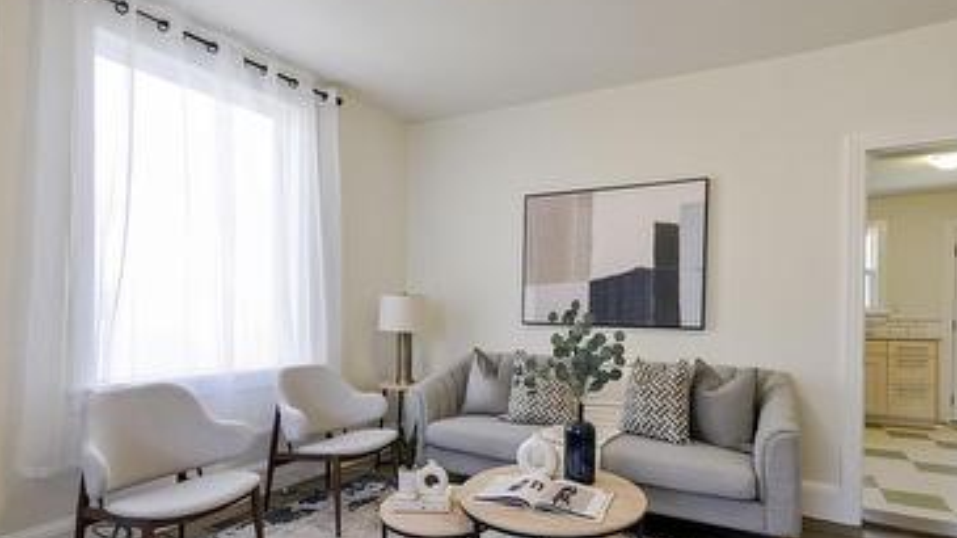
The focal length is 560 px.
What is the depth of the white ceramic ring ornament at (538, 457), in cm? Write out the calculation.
Endpoints: (515, 455), (561, 455)
Real size ≈ 19.3 cm
Size in the image = 561 - 515 = 46 px
Distance = focal length · real size / size in the image = 560 · 19.3 / 46 = 235.0 cm
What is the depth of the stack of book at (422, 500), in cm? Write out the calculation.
Endpoints: (385, 504), (452, 498)
Real size ≈ 26.1 cm
Size in the image = √((452 - 385)² + (504 - 498)²) = 67 px
Distance = focal length · real size / size in the image = 560 · 26.1 / 67 = 218.1 cm
